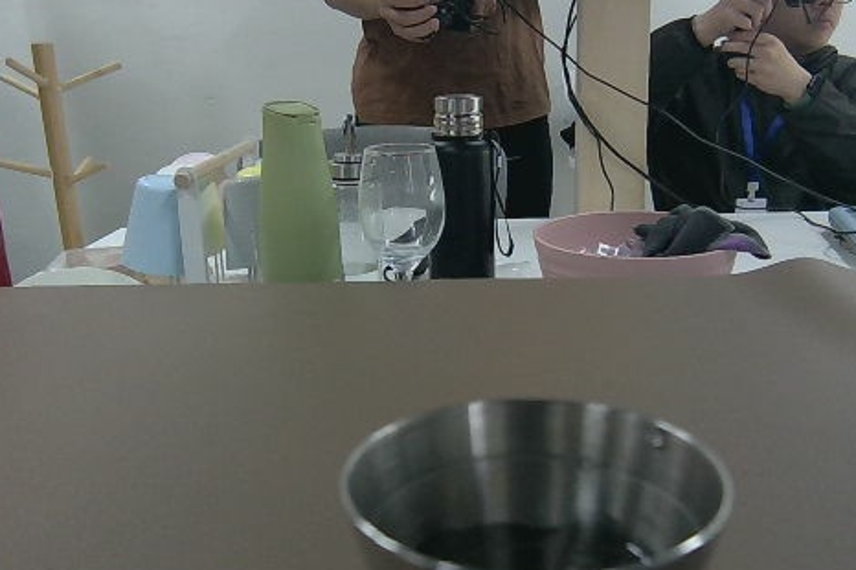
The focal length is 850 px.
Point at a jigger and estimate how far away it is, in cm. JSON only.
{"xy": [537, 532], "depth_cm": 20.9}
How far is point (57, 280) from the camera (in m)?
0.834
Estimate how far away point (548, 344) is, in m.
0.528
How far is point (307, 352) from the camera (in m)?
0.530
